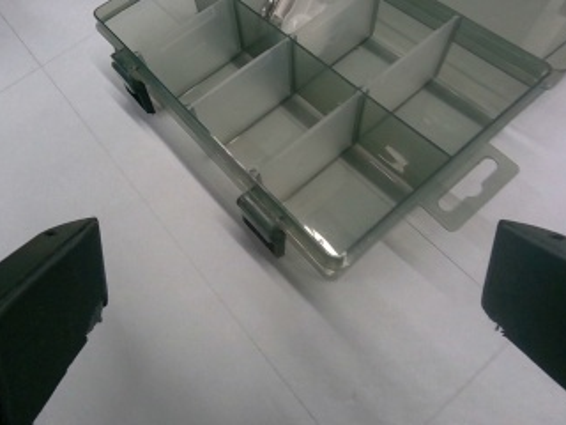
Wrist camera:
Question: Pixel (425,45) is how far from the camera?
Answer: 18.0 cm

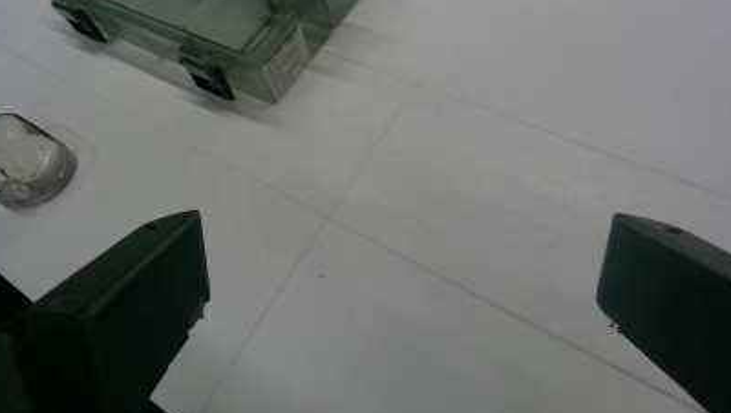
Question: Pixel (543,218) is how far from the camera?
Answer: 18.2 cm

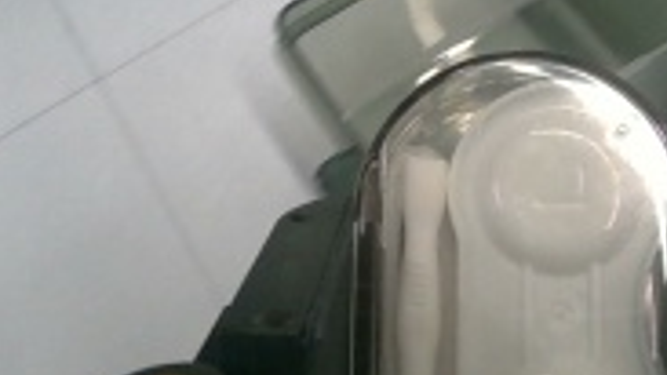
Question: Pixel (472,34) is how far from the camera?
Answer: 19.2 cm

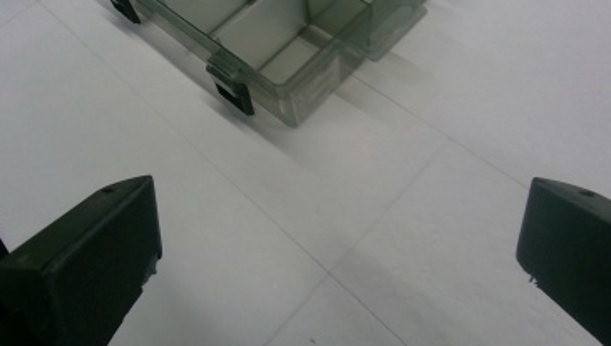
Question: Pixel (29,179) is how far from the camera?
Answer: 21.0 cm

